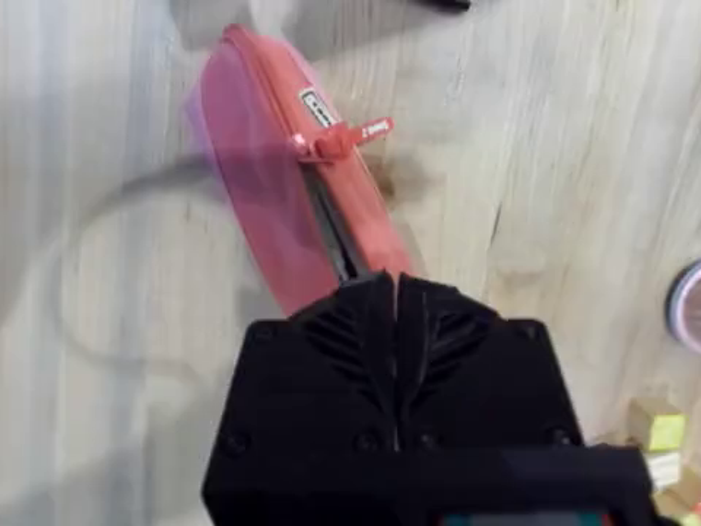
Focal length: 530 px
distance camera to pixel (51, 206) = 13.4 inches
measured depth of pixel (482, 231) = 15.0 inches
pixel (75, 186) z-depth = 13.3 inches
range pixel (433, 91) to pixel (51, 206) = 9.9 inches
